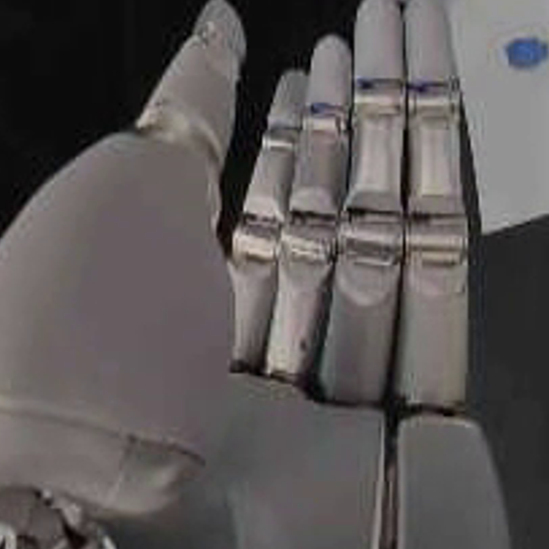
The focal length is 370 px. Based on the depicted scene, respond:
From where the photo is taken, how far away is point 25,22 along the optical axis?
569 mm

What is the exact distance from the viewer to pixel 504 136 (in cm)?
23.0

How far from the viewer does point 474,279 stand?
11.08 inches

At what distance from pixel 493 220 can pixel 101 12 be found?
732 millimetres

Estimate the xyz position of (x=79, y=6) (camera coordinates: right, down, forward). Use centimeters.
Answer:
(-39.7, -43.7, 59.3)

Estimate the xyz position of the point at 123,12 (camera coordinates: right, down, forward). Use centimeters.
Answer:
(-29.7, -41.8, 60.7)

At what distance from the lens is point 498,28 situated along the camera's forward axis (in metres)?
0.213

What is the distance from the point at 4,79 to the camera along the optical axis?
0.551 m

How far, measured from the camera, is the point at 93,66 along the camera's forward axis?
586 millimetres

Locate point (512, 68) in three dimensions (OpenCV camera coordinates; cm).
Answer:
(16.6, -9.6, 20.7)

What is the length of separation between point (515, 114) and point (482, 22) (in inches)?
2.47

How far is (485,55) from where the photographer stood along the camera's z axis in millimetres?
233

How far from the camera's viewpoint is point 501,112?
229 millimetres

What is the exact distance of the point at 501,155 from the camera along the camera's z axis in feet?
0.773
